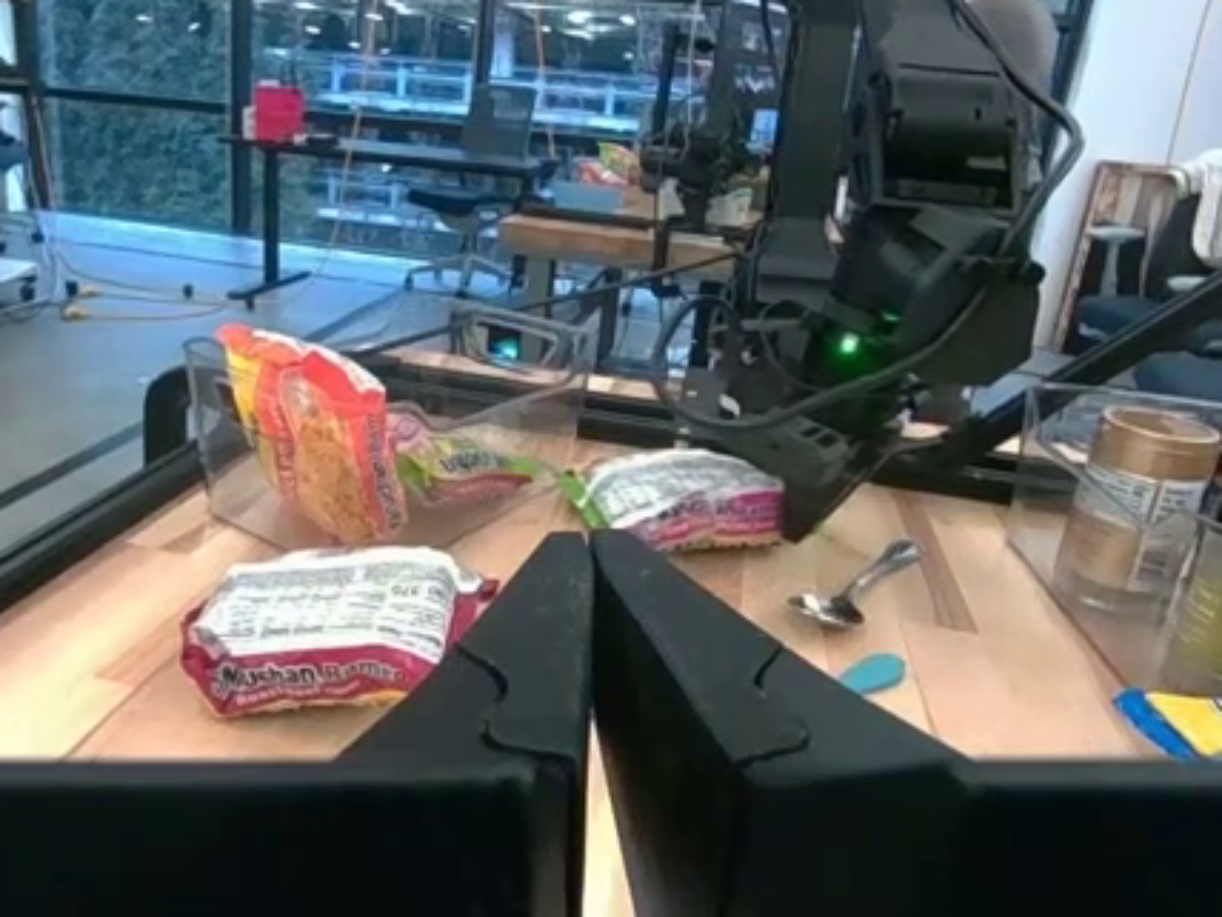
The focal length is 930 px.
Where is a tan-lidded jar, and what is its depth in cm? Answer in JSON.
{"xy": [1152, 458], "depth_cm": 51.6}
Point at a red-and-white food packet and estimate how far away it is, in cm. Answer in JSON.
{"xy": [321, 629], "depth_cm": 38.0}
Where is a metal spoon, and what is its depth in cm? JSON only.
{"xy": [835, 612], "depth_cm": 50.9}
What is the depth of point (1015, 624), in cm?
52.8
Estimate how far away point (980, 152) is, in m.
0.455
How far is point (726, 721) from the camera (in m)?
0.063
